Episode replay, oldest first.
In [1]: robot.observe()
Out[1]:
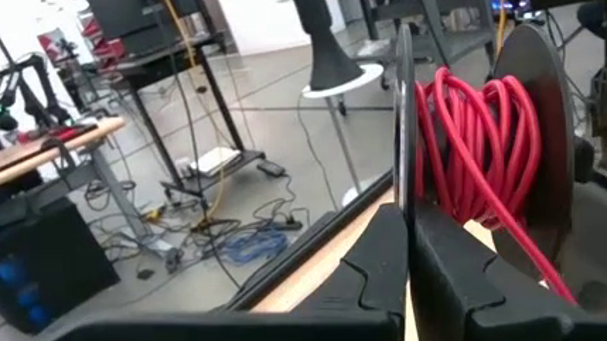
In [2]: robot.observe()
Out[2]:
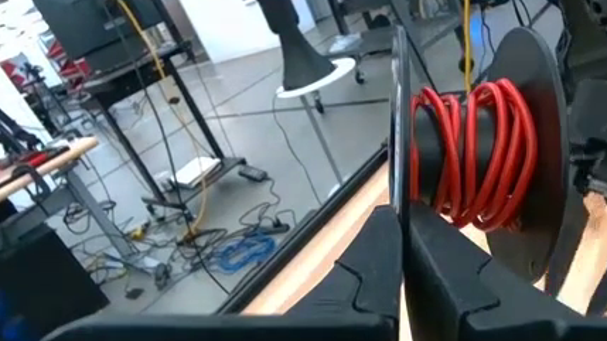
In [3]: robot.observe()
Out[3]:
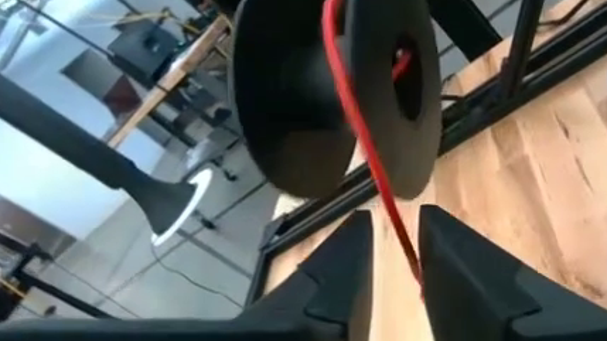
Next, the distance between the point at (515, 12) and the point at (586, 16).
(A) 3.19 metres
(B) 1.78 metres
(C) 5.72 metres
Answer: B
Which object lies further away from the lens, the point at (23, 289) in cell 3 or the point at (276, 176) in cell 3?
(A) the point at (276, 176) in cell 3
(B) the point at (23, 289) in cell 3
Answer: B
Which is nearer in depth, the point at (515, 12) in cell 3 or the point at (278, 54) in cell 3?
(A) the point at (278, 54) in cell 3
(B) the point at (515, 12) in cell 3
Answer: A
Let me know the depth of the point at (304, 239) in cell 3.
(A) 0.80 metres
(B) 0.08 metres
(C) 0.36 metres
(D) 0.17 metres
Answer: A
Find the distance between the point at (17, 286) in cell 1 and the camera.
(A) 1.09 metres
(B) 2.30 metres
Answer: B
